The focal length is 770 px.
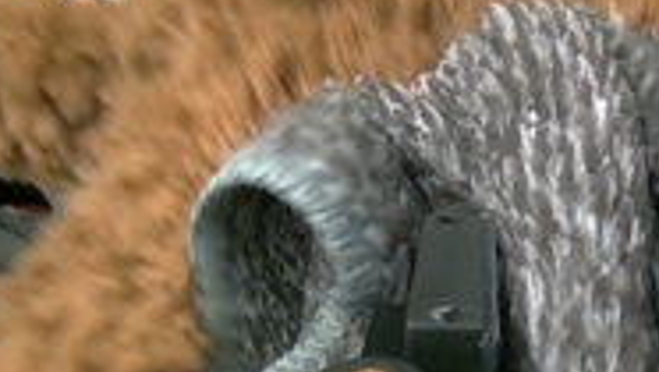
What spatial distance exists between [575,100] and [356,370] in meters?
0.05

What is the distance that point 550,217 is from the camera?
3.45 inches

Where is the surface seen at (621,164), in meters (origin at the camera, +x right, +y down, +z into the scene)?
(0.035, -0.003, 0.089)

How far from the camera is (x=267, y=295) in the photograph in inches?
4.68

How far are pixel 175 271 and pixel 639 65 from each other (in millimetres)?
79

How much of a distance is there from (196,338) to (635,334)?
69 mm

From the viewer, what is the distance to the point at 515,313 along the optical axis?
82mm

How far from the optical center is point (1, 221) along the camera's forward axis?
0.42 meters

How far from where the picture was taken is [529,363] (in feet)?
0.25

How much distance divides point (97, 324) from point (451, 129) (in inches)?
2.42

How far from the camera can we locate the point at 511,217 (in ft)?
0.30

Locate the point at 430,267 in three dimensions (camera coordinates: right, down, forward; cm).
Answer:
(1.1, 0.9, 8.3)

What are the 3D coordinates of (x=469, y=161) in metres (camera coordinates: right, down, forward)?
(0.019, -0.003, 0.100)

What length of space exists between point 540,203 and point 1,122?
0.462 feet

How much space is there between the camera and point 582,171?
0.09 m

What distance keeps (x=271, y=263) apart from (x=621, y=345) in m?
0.06

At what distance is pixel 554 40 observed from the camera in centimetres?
11.3

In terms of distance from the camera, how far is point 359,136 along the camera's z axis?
0.11 m
